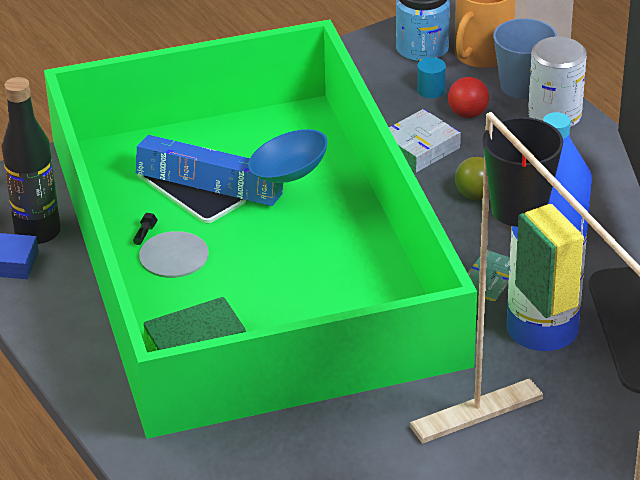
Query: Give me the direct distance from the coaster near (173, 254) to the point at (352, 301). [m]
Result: 0.24 metres.
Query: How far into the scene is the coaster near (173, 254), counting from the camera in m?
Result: 2.52 metres.
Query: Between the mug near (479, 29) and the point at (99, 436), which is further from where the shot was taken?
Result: The mug near (479, 29).
